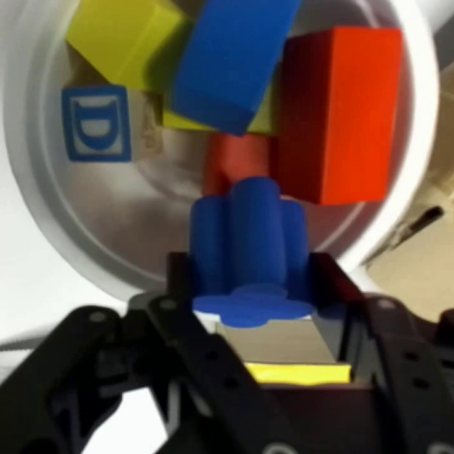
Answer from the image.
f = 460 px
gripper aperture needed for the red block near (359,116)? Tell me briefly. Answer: About 41 millimeters, judging by the image.
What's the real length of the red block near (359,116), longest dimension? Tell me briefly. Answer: 60 millimeters, roughly.
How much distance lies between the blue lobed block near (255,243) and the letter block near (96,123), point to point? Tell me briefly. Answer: Looks like 72 millimeters.
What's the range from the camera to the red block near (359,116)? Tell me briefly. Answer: It's about 161 millimeters away.
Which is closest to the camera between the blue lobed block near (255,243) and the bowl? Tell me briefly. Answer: Pretty sure it's the blue lobed block.
